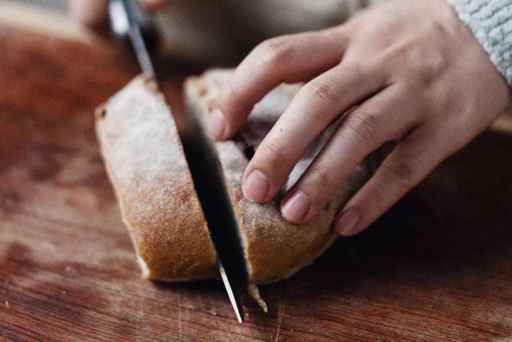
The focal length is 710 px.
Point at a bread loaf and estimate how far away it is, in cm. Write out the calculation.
Location: (175, 194)
Edges: (97, 118), (319, 254)
Size in pixels = sqrt((319 - 97)**2 + (254 - 118)**2) = 260 px
Physical size ~ 11.7 cm
Distance from the camera = focal length * physical size / size in pixels = 710 * 11.7 / 260 = 31.9 cm
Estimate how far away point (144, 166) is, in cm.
32.0
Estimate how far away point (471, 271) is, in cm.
34.0
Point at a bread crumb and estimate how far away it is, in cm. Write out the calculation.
Location: (257, 296)
Edges: (249, 283), (267, 311)
Size in pixels = sqrt((267 - 249)**2 + (311 - 283)**2) = 33 px
Physical size ~ 1.5 cm
Distance from the camera = focal length * physical size / size in pixels = 710 * 1.5 / 33 = 32.3 cm
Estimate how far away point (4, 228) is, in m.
0.358
